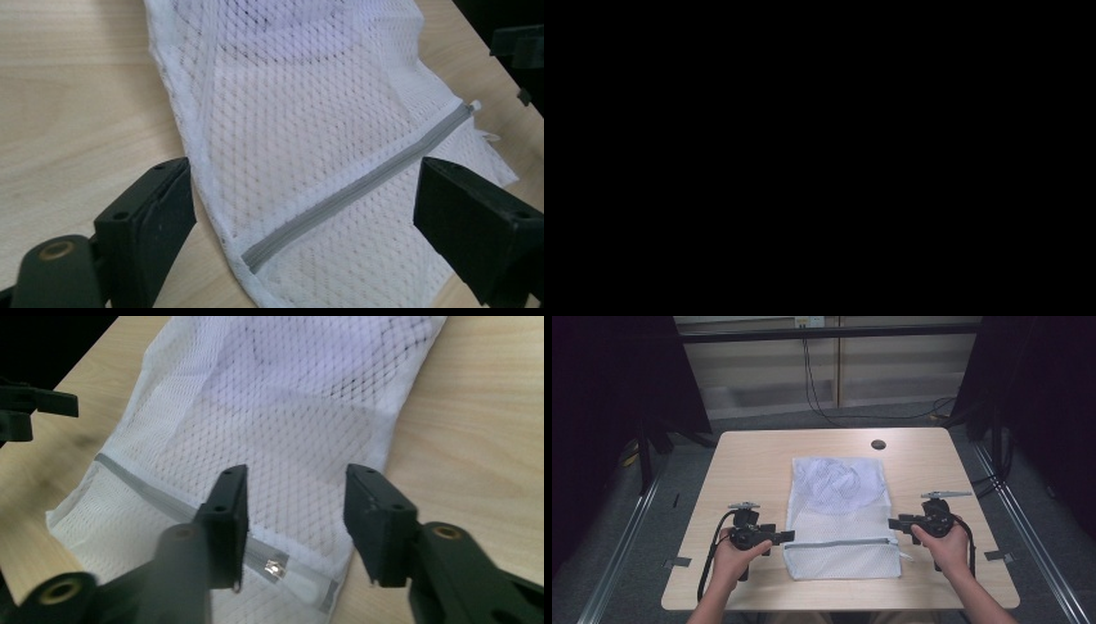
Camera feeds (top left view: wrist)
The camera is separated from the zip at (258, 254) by 141 millimetres.
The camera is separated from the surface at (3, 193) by 106 millimetres.
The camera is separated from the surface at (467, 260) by 74 millimetres.
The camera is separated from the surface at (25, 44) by 130 millimetres.
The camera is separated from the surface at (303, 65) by 202 millimetres.
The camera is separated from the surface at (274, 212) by 154 millimetres.
